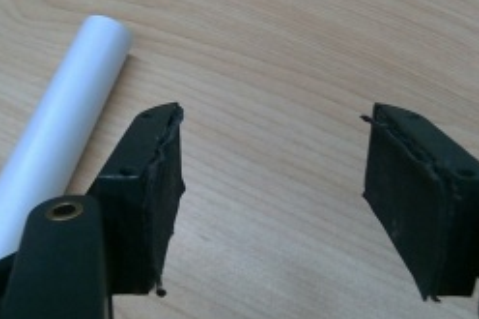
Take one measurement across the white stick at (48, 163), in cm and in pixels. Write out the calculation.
True span ≈ 2.3 cm
Edge pixels: (18, 147), (70, 176)
Span in the image = √((70 − 18)² + (176 − 147)²) = 60 px
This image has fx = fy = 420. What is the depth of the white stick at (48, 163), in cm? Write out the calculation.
Distance = focal length × true span ÷ span in the image = 420 × 2.3 ÷ 60 = 16.1 cm
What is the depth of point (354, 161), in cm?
18.3
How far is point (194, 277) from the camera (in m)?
0.157
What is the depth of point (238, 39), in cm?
22.3
